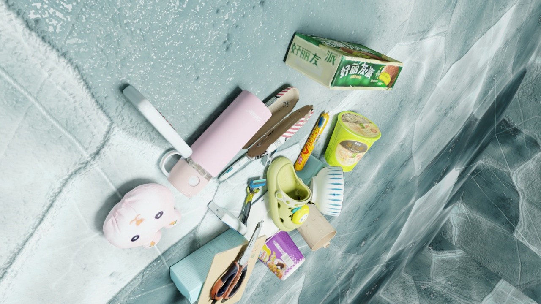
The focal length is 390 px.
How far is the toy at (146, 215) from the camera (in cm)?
64.4
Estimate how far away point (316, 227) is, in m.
1.034
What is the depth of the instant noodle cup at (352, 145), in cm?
96.0
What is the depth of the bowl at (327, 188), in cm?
89.5
